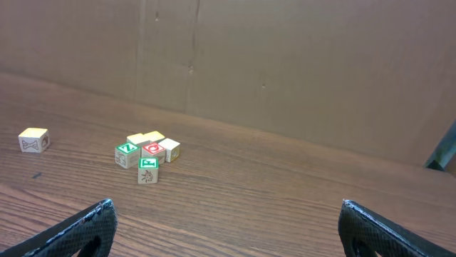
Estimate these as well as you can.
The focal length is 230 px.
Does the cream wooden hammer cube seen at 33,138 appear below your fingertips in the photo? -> no
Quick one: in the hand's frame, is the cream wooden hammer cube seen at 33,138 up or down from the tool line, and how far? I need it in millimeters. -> down by 100
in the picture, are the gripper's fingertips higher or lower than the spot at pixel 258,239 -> higher
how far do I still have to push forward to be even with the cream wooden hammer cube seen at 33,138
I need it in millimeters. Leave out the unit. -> 260
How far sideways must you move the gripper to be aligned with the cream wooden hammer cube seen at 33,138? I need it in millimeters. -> left by 317
